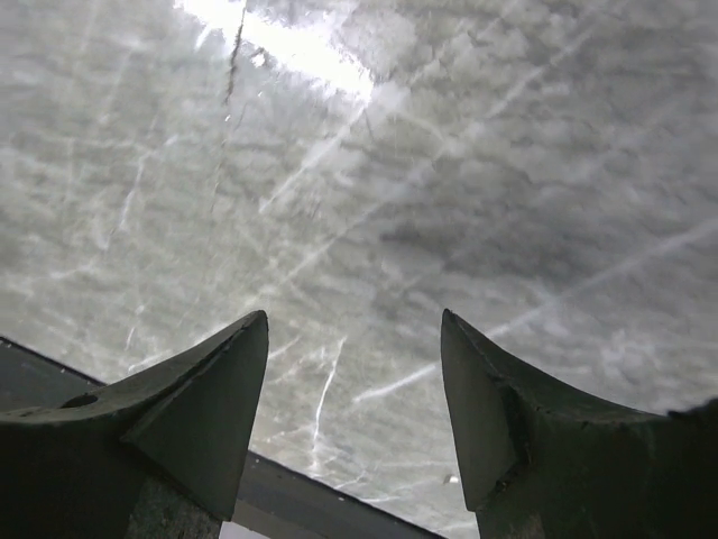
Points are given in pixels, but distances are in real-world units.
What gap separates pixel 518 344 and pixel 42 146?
0.226 meters

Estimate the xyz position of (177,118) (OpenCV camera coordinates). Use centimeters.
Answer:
(-7.3, -5.7, 16.7)

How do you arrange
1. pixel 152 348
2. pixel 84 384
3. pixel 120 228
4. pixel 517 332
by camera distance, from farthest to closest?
pixel 84 384
pixel 152 348
pixel 120 228
pixel 517 332

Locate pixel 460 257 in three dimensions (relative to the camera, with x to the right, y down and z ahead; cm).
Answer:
(3.6, -0.4, 17.1)

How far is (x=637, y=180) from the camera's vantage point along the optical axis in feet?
0.453

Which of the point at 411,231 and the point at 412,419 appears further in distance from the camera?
the point at 412,419

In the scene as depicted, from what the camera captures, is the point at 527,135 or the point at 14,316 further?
the point at 14,316

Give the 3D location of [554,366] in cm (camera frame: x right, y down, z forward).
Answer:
(8.1, 4.3, 19.2)

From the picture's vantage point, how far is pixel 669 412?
7.47 inches

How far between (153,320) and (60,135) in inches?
4.17

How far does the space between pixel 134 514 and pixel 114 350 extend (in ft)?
0.792

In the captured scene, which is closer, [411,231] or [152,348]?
[411,231]

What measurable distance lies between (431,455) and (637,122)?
201mm

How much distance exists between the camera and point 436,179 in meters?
0.155

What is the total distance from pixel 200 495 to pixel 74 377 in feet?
0.918

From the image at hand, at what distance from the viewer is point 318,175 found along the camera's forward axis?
0.546 feet

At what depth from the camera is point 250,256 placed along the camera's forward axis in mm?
199

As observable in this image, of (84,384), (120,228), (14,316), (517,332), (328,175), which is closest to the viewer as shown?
(328,175)

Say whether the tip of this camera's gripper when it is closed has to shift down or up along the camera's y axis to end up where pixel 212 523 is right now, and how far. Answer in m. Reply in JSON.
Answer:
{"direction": "down", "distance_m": 0.039}

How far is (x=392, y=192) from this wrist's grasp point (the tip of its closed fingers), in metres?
0.050

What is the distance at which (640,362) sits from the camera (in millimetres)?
178

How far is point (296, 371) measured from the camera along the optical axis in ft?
0.787

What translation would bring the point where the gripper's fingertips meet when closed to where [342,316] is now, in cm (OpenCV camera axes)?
(-0.7, 0.4, 5.7)

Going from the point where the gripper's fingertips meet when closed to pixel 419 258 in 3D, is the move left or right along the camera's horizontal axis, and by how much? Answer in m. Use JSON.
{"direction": "right", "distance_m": 0.026}

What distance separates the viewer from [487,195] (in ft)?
0.505

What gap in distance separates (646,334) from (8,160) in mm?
287

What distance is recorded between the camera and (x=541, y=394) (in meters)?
0.078
